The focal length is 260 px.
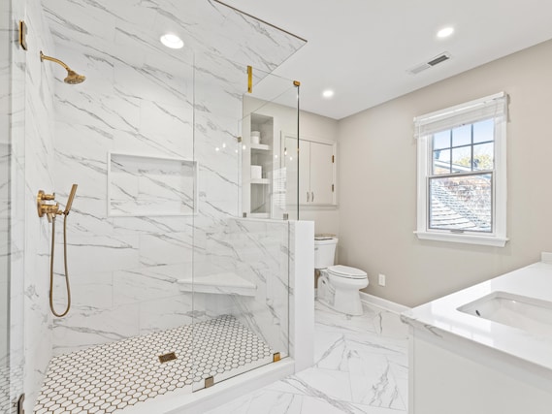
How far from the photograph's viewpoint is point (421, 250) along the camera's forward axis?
266 cm

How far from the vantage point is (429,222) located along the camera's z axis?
8.70 feet

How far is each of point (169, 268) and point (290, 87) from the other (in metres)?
1.92

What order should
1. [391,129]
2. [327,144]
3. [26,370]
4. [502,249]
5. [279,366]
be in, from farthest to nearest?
[327,144] > [391,129] > [502,249] > [279,366] > [26,370]

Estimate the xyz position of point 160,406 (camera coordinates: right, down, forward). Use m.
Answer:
(-0.63, 1.09, 1.42)

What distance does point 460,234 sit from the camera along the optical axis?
239 cm

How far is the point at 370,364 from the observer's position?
1961 mm

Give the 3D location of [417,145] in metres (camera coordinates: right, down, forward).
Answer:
(1.46, -0.63, 2.70)

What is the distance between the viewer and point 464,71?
7.70 feet

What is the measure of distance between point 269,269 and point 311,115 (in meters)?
2.23

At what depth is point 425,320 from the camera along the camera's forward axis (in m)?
0.78

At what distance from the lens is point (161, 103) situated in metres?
2.41

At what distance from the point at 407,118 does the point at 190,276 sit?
2.77 m

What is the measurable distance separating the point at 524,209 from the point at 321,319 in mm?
1963

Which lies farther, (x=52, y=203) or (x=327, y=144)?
(x=327, y=144)

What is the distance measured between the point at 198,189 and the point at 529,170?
2.60 m

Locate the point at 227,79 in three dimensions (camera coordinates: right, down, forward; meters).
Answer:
(-0.38, -0.99, 2.02)

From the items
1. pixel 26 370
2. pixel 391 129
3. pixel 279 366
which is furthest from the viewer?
pixel 391 129

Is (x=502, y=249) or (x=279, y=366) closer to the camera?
(x=279, y=366)

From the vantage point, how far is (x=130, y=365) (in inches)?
73.1

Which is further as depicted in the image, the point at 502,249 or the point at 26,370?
the point at 502,249

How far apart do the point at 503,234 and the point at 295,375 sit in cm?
197

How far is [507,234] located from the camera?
210 cm
